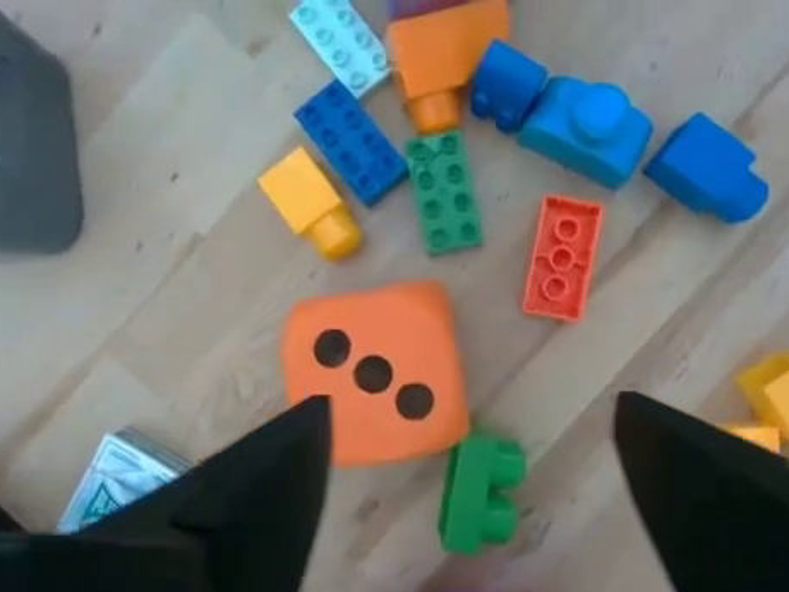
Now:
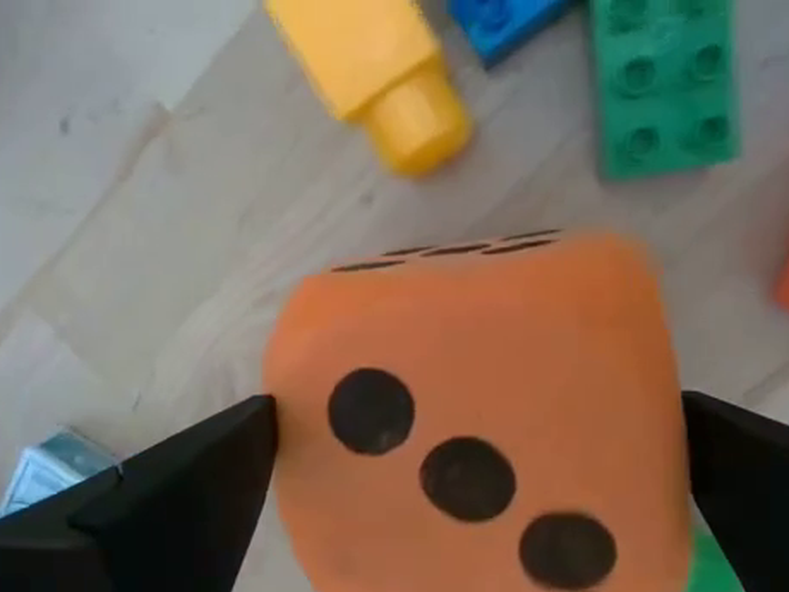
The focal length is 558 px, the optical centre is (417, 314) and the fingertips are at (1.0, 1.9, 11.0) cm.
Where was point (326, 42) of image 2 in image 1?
[290, 199]
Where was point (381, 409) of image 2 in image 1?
[336, 346]
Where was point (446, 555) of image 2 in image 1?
[364, 408]
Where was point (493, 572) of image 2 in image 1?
[384, 413]
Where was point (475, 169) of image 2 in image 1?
[367, 256]
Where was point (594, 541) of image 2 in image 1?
[425, 395]
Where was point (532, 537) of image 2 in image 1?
[400, 396]
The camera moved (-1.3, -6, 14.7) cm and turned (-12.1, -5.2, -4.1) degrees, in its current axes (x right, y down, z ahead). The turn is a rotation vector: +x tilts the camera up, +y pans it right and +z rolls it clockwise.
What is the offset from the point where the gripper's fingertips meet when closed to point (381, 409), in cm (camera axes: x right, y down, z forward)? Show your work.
Match in image 1: (336, 346)
Lens distortion: small
Corrected for the turn = (336, 346) rotated by (12.1, 5.2, 4.1) degrees = (389, 224)
Disparity in y = 224 − 409 = -185 px
Pixels from centre = 224 − 314 = -90 px
Depth = (focal length × move down − pixels from centre × move ahead) / disparity = (558 × (-6) − (-90) × 14.7) / (-185) = (-3348 − (-1323)) / (-185) = -2025 / (-185) = 10.9 cm
Right of the camera = (x − centre x) × depth / focal length = (381 − 417) × 10.9 / 558 = -0.7 cm
Down from the camera = (y − centre y) × depth / focal length = (409 − 314) × 10.9 / 558 = 1.9 cm
Offset = (right, down, depth) − fingertips = (-0.7, 1.9, 10.9) − (1.0, 1.9, 11.0) = (-1.7, 0.0, -0.1) cm
If I closed now, would that point be between the fingertips? yes
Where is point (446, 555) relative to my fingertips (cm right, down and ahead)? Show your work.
Match in image 1: (364, 408)
Lens distortion: small
Corrected for the turn = (364, 408) rotated by (12.1, 5.2, 4.1) degrees = (413, 287)
Disparity in y = 287 − 555 = -268 px
Pixels from centre = 287 − 314 = -27 px
Depth = (focal length × move down − pixels from centre × move ahead) / disparity = (558 × (-6) − (-27) × 14.7) / (-268) = (-3348 − (-396.9)) / (-268) = -2951.1 / (-268) = 11.0 cm
Right of the camera = (x − centre x) × depth / focal length = (446 − 417) × 11.0 / 558 = 0.6 cm
Down from the camera = (y − centre y) × depth / focal length = (555 − 314) × 11.0 / 558 = 4.8 cm
Offset = (right, down, depth) − fingertips = (0.6, 4.8, 11.0) − (1.0, 1.9, 11.0) = (-0.4, 2.9, 0.0) cm
If I closed now, would that point be between the fingertips? no
